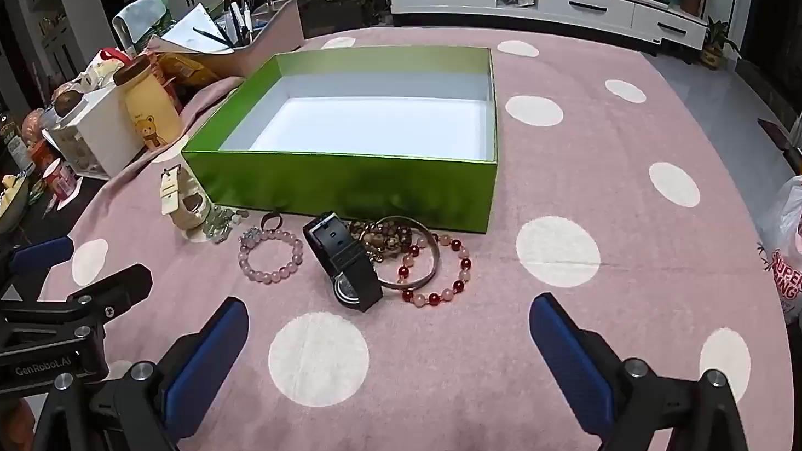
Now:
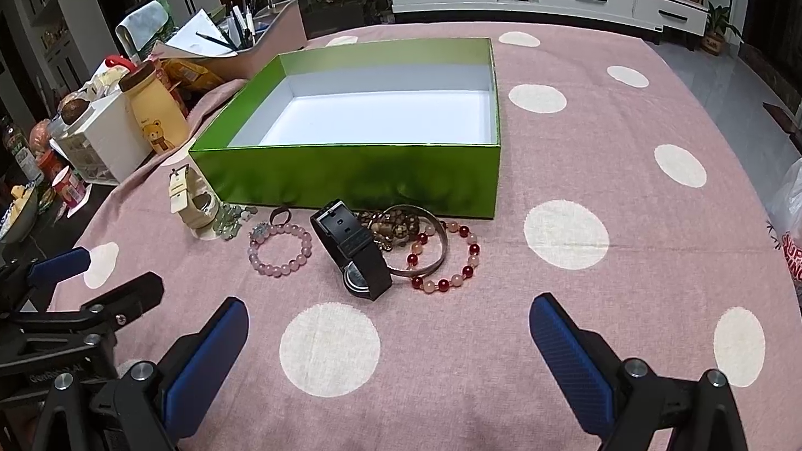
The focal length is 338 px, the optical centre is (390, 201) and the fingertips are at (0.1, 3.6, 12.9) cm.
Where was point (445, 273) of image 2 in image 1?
[436, 287]
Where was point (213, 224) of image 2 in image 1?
[204, 226]
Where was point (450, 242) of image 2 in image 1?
[441, 256]
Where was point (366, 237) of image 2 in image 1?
[358, 251]
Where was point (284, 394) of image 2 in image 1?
[273, 402]
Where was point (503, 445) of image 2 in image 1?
out of view
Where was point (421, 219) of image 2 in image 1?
[414, 231]
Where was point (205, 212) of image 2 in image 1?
[195, 214]
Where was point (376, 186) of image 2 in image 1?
[369, 196]
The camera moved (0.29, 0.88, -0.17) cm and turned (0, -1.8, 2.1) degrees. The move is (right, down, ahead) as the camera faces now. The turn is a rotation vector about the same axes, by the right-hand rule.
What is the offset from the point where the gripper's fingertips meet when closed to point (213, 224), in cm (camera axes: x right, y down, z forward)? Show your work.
Match in image 1: (204, 226)
Lens distortion: too large to triangulate
Estimated depth ≈ 30.9 cm
Right of the camera ≈ -18.0 cm
Down from the camera ≈ 2.3 cm
From the fingertips = (right, down, depth) - fingertips = (-18.0, 2.3, 30.9) - (0.1, 3.6, 12.9) = (-18.1, -1.3, 18.0) cm
Between the fingers? no
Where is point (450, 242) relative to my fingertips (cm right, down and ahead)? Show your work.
Match in image 1: (441, 256)
Lens distortion: small
With the camera's turn undone = (441, 256) rotated by (0, 1.8, -2.1) degrees = (454, 254)
Disparity in y = 254 - 242 = 12 px
Pixels from centre = 254 - 201 = 53 px
Depth = (focal length · move down - pixels from centre · move ahead) / disparity = (338 · 0.88 - 53 · (-0.17)) / 12 = (297.44 - (-9.01)) / 12 = 306.45 / 12 = 25.5 cm
Right of the camera = (x - centre x) · depth / focal length = (450 - 390) · 25.5 / 338 = 4.5 cm
Down from the camera = (y - centre y) · depth / focal length = (242 - 201) · 25.5 / 338 = 3.1 cm
From the fingertips = (right, down, depth) - fingertips = (4.5, 3.1, 25.5) - (0.1, 3.6, 12.9) = (4.4, -0.5, 12.6) cm
Between the fingers? no
